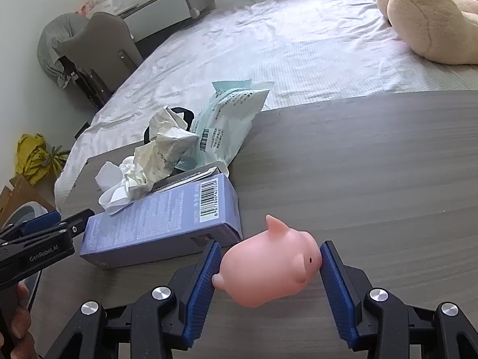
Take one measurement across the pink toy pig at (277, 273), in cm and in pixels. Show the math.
Physical size ≈ 3.4 cm
Opposite edges: (240, 242), (299, 291)
Size in pixels = √((299 - 240)² + (291 - 242)²) = 77 px
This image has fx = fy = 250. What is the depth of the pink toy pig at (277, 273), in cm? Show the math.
Depth = focal length · physical size / size in pixels = 250 · 3.4 / 77 = 11.0 cm
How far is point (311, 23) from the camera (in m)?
0.721
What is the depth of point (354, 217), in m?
0.167
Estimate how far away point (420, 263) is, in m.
0.132
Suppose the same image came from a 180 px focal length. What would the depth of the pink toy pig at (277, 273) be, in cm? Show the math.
Depth = focal length · physical size / size in pixels = 180 · 3.4 / 77 = 7.9 cm
